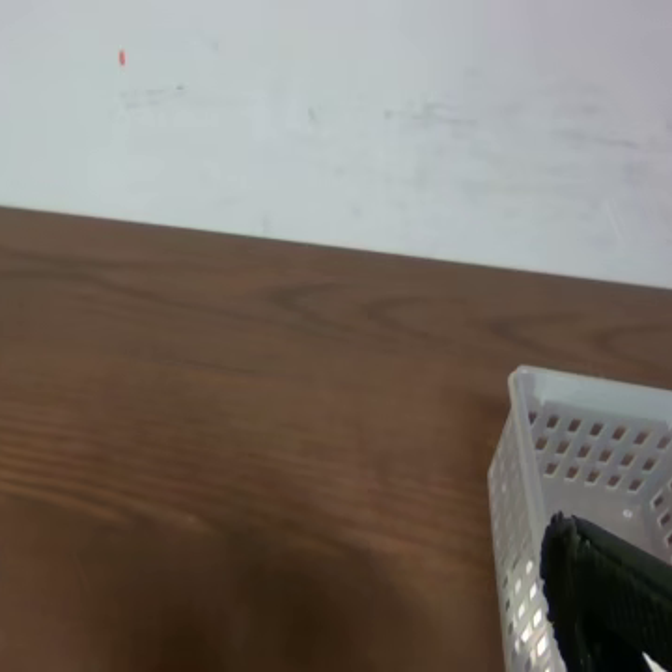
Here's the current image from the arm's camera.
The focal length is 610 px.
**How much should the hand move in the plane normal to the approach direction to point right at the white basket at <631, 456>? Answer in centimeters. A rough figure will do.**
It's 24 cm to the right and 16 cm down.

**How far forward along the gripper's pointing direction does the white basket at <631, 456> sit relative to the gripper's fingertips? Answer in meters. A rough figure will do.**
About 0.24 m.

